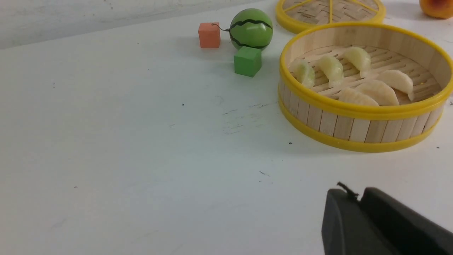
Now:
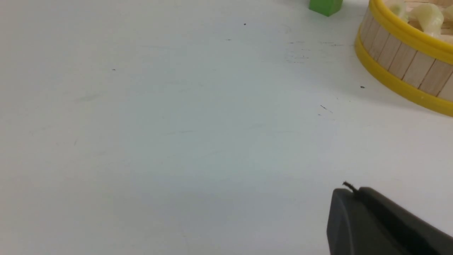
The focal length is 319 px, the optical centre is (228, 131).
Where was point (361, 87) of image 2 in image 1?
[289, 143]
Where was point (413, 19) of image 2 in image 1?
[319, 71]
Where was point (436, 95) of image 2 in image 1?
[348, 139]
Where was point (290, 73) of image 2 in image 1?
[229, 145]
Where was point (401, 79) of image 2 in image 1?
[318, 131]
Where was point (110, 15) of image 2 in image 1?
[61, 126]
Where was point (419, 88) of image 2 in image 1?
[333, 136]
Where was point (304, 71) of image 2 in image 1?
[241, 139]
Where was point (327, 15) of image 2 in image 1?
[251, 76]
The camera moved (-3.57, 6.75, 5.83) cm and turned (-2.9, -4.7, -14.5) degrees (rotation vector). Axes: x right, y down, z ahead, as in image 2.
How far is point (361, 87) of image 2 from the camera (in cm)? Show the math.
Match in image 1: (289, 143)
Lens distortion: small
With the camera's turn undone = (289, 143) rotated by (2.9, 4.7, 14.5) degrees = (313, 146)
Shift in y = 146 − 87 = 59 px
Pixels from centre = 146 − 131 = 15 px
Depth = (focal length × move down − pixels from centre × move ahead) / shift = (319 × 6.75 − 15 × 5.83) / 59 = (2153.25 − 87.45) / 59 = 2065.8 / 59 = 35.0 cm
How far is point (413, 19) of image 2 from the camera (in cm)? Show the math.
Match in image 1: (319, 71)
Lens distortion: small
With the camera's turn undone = (319, 71) rotated by (2.9, 4.7, 14.5) degrees = (364, 81)
Shift in y = 81 − 19 = 62 px
Pixels from centre = 81 − 131 = -50 px
Depth = (focal length × move down − pixels from centre × move ahead) / shift = (319 × 6.75 − (-50) × 5.83) / 62 = (2153.25 − (-291.5)) / 62 = 2444.75 / 62 = 39.4 cm
